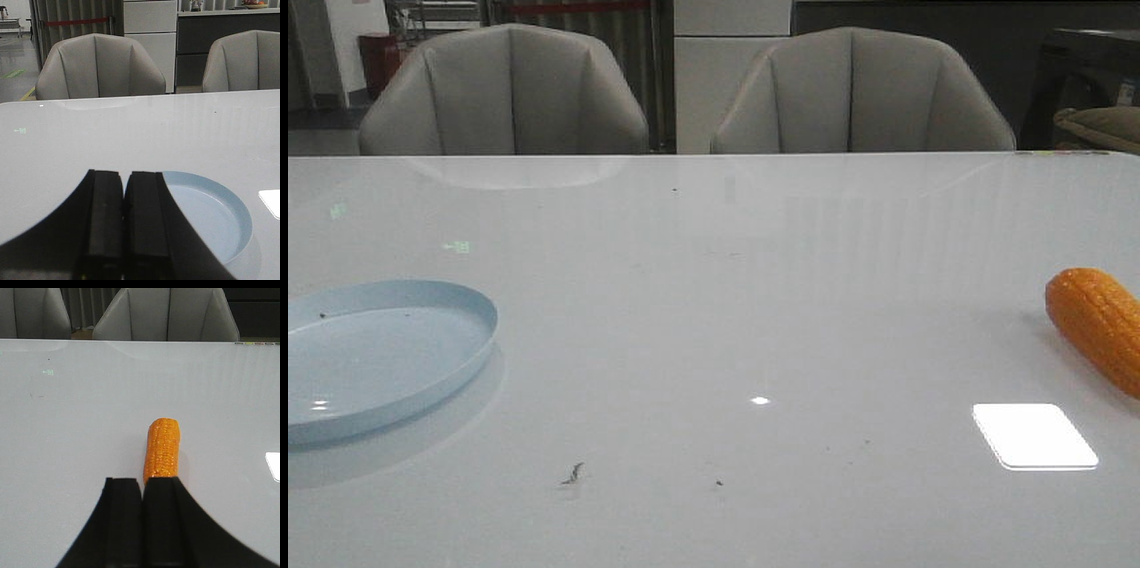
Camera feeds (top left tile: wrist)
Next: the surface at column 101, row 200 or the surface at column 213, row 206, which is closer to the camera?
surface at column 101, row 200
Depth estimate for the plate seen at column 213, row 213, please. (Unit: m) Digits only.
0.393
What's the 3D distance the surface at column 117, row 248 to the surface at column 101, row 200 in m? Digits only.
0.022
hey which is further back, the surface at column 227, row 238 or the surface at column 136, row 138
surface at column 136, row 138
What is the Euclidean distance between the plate seen at column 213, row 213 and the surface at column 126, row 227 in m? Digits only.
0.326
Give the range difference of the surface at column 270, row 111 relative to the surface at column 117, row 248. (Unit: m) Digits only.
0.669
I want to know how far the surface at column 126, row 227 is from the camera. (Unit: m) Digits only.
0.091
Checking: how far is the surface at column 227, row 238 from the surface at column 136, row 138 in m? Digits only.
0.303
